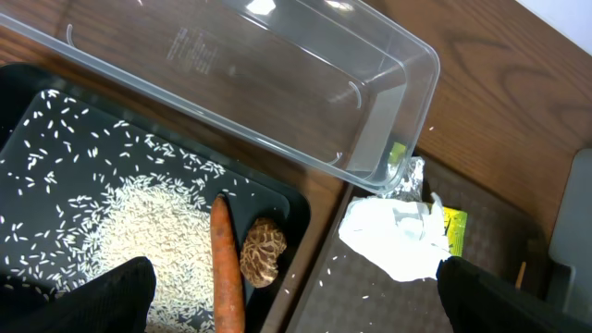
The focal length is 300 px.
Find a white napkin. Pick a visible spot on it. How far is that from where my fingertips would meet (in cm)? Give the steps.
Where the fingertips would meet: pixel (295, 273), depth ≈ 9.5 cm
White napkin: pixel (391, 230), depth ≈ 30.9 cm
Forward = object depth − fingertip depth = 30.9 − 9.5 = 21.4 cm
Right of the fingertips ≈ 9.7 cm
Down from the fingertips ≈ 3.2 cm
Total distance = √(forward² + right² + down²) = √(21.4² + 9.7² + 3.2²) = 23.7 cm
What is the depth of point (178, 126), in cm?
28.6
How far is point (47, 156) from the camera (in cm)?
25.4
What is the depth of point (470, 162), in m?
0.378
